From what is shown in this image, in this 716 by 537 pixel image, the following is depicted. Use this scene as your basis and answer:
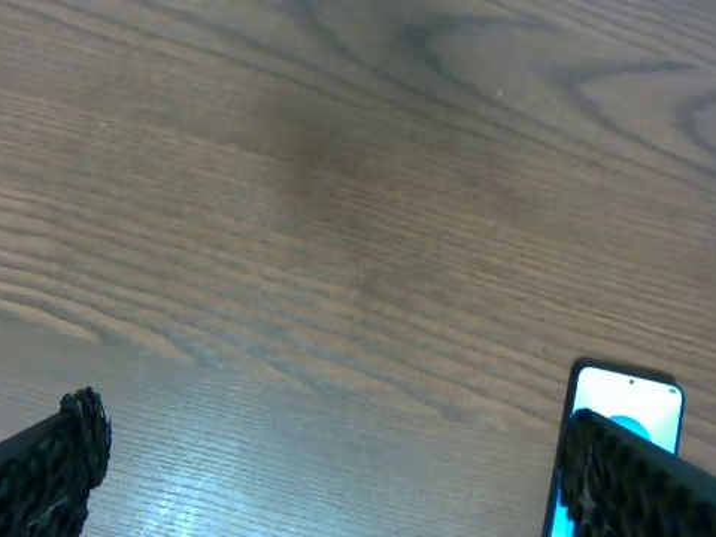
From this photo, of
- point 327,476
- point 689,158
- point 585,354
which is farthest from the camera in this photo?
point 689,158

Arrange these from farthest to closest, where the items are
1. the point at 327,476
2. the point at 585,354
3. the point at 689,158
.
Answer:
the point at 689,158 > the point at 585,354 > the point at 327,476

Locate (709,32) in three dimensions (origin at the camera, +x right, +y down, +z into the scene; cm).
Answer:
(26.3, -17.8, 37.5)

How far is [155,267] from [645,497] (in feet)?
0.95

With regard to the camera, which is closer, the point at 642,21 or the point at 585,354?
the point at 585,354

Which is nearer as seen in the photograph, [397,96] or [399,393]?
[399,393]

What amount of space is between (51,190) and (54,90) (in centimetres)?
6.8

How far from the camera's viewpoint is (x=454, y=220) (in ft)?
1.09

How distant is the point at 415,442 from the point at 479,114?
22.7cm

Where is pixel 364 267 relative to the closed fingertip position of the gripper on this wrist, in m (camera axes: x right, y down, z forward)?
(0.010, -0.034, 0.226)

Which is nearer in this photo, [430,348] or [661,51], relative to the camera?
[430,348]

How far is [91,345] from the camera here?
0.963 feet

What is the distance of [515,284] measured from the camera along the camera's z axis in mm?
333

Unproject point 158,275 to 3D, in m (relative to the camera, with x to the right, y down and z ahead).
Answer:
(-0.127, 0.004, 0.303)

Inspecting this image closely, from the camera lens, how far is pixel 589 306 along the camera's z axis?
1.111 feet

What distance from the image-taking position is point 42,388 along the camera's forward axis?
0.29 meters

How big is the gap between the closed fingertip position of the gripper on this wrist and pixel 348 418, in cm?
22.3

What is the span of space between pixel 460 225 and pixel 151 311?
210 millimetres

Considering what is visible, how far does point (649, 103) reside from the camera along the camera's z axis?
1.187 ft

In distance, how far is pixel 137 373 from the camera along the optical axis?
295 millimetres

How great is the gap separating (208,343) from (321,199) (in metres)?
0.12

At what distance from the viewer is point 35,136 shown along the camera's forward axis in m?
0.30

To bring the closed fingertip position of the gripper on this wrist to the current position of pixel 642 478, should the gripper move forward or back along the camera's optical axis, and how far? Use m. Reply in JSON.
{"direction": "back", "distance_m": 0.019}

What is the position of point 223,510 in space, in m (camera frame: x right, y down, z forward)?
(-0.084, 0.150, 0.294)

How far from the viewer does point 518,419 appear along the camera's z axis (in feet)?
1.06

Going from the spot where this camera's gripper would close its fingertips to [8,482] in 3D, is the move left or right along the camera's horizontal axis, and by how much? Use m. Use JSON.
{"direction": "left", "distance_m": 0.047}

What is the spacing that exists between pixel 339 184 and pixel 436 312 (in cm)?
10.7
